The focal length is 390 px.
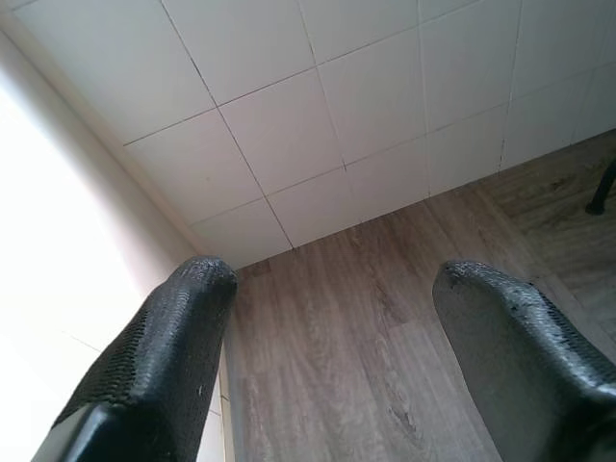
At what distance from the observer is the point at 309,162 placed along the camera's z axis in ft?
2.772

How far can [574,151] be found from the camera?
3.262 feet

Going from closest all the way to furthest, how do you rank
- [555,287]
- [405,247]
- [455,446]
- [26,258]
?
[26,258] → [455,446] → [555,287] → [405,247]

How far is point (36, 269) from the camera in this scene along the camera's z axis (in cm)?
45.9

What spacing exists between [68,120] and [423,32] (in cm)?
62.1

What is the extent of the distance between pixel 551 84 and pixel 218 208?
0.780 meters

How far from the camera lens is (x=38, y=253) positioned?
47.0cm

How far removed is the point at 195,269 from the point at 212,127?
69.4 cm

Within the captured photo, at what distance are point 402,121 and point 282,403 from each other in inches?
25.12

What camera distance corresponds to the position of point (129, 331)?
0.065m

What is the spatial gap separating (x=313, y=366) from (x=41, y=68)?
0.715 m

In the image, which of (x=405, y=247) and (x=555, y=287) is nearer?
(x=555, y=287)

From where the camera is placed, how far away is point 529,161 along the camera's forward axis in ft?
3.334

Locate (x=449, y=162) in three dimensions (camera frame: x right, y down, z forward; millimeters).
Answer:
(328, -164, 946)

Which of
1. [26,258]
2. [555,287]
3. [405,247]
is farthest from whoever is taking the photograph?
[405,247]

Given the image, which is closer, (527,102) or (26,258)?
(26,258)

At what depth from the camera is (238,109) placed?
0.716m

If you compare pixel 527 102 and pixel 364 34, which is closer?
pixel 364 34

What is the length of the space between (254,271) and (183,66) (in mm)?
552

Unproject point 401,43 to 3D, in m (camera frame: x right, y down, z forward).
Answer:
(0.159, -0.335, 0.701)

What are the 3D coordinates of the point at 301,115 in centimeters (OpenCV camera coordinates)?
(-2.2, -22.3, 75.8)

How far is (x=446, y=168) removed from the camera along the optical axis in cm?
96.1

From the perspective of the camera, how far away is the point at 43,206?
50.7 centimetres
